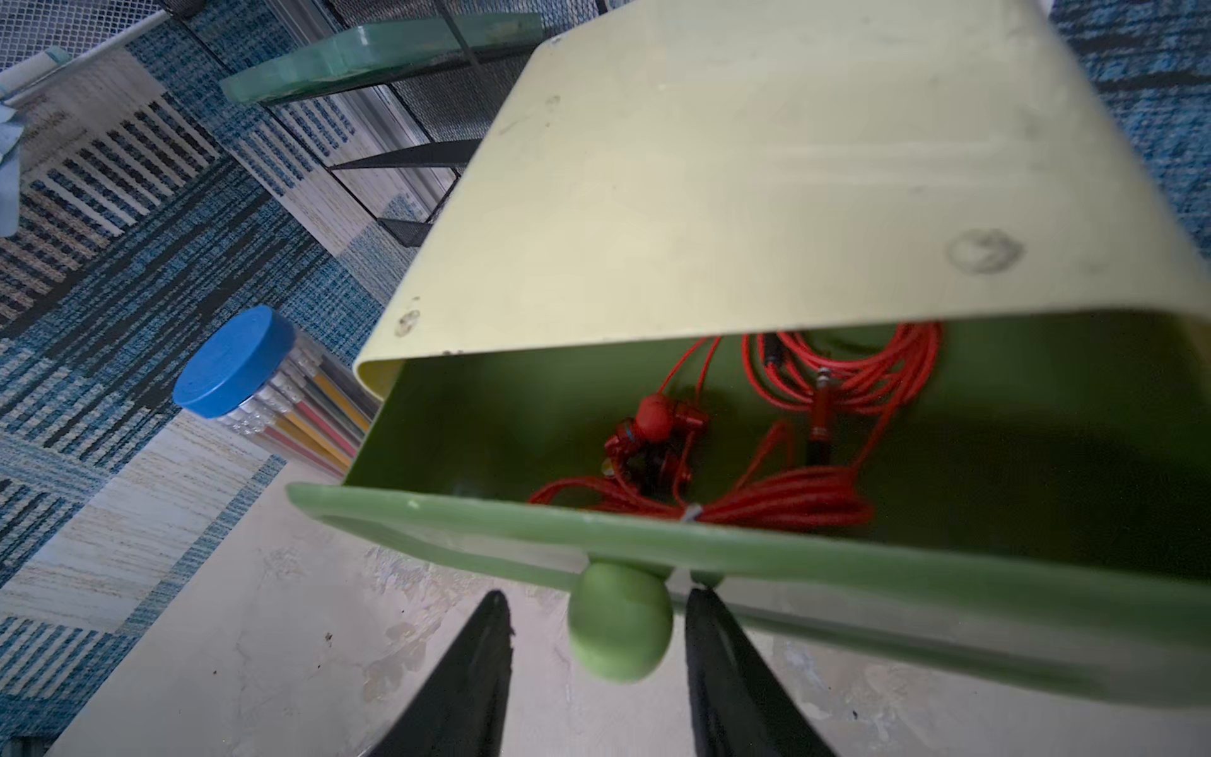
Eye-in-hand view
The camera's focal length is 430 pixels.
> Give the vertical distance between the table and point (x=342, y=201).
13.4 centimeters
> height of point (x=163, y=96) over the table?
29.9 centimeters
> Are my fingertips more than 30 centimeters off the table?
nope
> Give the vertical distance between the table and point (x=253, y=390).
19.1 centimeters
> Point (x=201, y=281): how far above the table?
17.2 centimeters
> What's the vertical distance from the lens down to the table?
29.4 centimeters
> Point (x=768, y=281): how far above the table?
23.0 centimeters
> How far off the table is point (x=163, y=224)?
22.7 centimeters
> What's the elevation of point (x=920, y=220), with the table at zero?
22.9 centimeters
